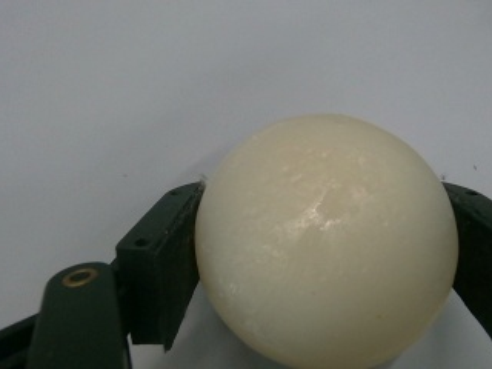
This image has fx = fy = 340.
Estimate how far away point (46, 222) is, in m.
0.115
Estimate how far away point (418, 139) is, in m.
0.132
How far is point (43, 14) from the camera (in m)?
0.157
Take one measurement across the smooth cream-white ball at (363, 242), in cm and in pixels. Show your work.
True size ≈ 6.2 cm
Edges: (196, 242), (457, 242)
Size in the image = 457 - 196 = 261 px
